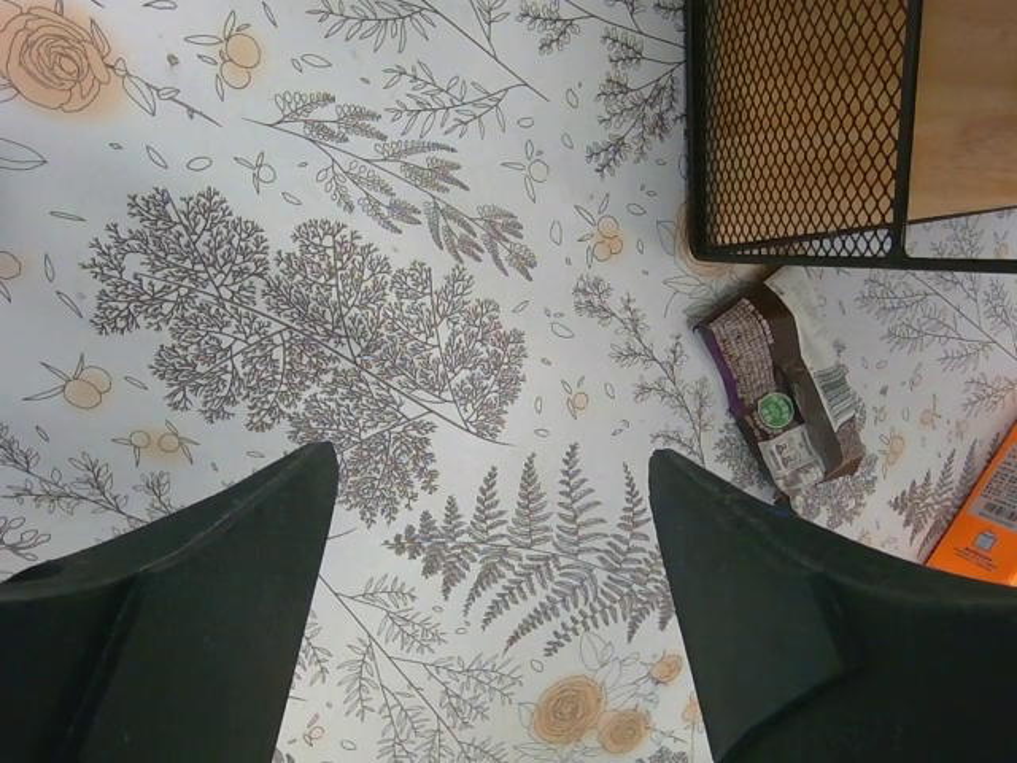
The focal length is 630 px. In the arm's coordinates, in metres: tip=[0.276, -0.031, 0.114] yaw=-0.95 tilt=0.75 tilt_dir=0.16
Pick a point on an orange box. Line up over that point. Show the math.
Orange box: pixel (976, 547)
Spot straight below the gripper: (397, 384)
Offset right in the picture ≈ 0.329 m
Offset up in the picture ≈ -0.117 m
Picture right, in the arm's axes = (cos(yaw), sin(yaw)) = (cos(-0.95), sin(-0.95)) = (0.582, -0.813)
Picture up, in the arm's axes = (-sin(yaw), cos(yaw)) = (0.813, 0.582)
Move = offset right * picture right + offset up * picture up = 0.329 * (0.582, -0.813) + (-0.117) * (0.813, 0.582) = (0.096, -0.336) m
Goal = tip + move = (0.276, -0.031) + (0.096, -0.336) = (0.372, -0.367) m
Distance to move = sqrt(0.096^2 + (-0.336)^2) = 0.349 m
Already lined up (within 0.02 m)? 0.349 >= 0.02, so no
